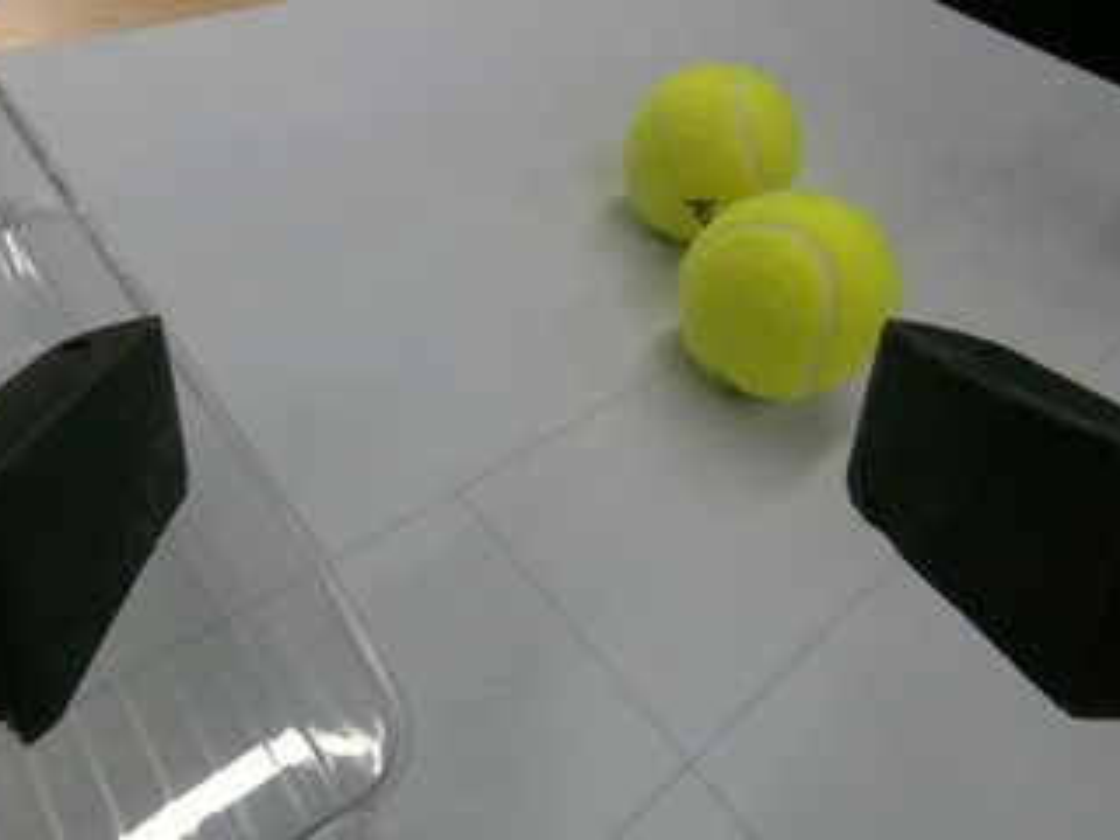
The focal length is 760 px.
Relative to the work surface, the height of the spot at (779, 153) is 1.9 in.
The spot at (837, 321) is 1.9 in above the work surface.
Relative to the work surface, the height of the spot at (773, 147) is 2.0 in.
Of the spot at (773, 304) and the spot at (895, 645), the spot at (895, 645) is lower.
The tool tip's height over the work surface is 4.0 in.
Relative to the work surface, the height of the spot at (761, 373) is 1.0 in.
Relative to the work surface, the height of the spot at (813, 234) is 2.4 in.
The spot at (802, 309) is 1.9 in above the work surface.
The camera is 7.1 in above the work surface.
